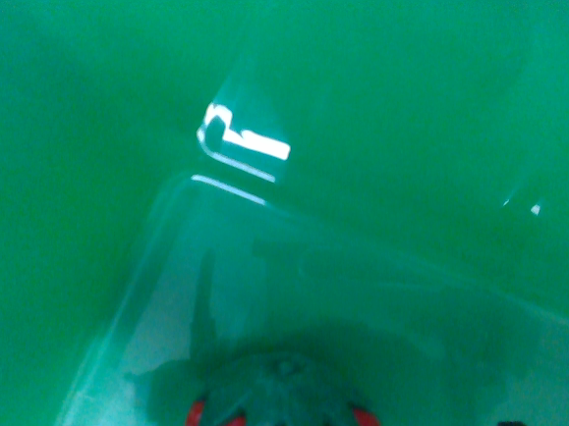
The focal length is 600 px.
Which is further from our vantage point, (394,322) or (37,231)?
(394,322)

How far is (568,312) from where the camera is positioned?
16.3 centimetres

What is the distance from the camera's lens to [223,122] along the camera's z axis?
16.2cm

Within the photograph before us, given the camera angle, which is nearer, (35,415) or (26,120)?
(26,120)

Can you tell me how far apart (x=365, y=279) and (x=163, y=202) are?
61 millimetres

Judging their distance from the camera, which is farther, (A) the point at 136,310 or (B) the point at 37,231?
(A) the point at 136,310

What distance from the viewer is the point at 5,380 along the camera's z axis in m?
0.140

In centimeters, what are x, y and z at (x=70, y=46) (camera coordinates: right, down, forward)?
(-4.0, -3.1, 11.4)

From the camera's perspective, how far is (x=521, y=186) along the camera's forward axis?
6.27 inches

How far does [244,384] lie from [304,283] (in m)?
0.043

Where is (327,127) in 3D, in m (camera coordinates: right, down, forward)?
(0.011, -0.023, 0.159)

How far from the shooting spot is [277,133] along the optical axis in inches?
6.41

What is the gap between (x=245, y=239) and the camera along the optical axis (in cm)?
17.0

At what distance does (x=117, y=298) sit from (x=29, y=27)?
0.085 m

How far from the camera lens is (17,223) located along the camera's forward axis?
0.122 m

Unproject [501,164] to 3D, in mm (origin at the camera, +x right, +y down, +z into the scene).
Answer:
(58, -13, 160)

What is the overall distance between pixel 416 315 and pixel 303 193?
1.81 inches

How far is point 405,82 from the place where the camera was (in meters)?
0.159

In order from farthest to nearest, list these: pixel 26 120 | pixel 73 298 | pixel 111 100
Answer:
1. pixel 73 298
2. pixel 111 100
3. pixel 26 120

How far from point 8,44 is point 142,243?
7.7 cm

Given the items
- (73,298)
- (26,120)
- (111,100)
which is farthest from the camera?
(73,298)

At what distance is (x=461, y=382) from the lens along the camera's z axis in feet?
0.534

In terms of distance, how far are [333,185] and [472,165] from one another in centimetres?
3.7
